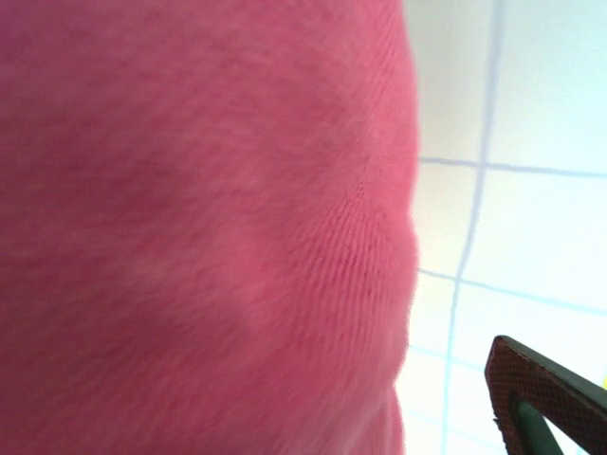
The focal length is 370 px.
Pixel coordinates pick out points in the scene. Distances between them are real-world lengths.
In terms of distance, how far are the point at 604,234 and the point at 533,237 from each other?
3.0cm

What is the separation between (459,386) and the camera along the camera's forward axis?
277 mm

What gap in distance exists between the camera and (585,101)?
157 mm

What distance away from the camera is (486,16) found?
0.16 m

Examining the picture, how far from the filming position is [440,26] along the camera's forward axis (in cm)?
17.2

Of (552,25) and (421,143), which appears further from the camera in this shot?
(421,143)

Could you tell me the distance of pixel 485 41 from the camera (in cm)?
16.6

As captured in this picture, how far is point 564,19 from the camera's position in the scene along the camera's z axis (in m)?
0.15

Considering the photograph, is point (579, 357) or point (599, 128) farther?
point (579, 357)

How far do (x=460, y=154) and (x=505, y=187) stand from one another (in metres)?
0.03

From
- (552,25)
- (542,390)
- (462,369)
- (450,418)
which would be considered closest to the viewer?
(542,390)

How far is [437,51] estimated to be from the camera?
178 millimetres

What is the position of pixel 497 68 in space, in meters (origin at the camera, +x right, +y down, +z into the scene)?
(0.089, -0.074, 0.168)

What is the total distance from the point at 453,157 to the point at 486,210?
0.113ft

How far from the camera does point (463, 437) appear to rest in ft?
0.98

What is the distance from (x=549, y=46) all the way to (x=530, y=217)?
81 millimetres

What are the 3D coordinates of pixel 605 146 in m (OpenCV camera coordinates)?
(0.133, -0.037, 0.161)

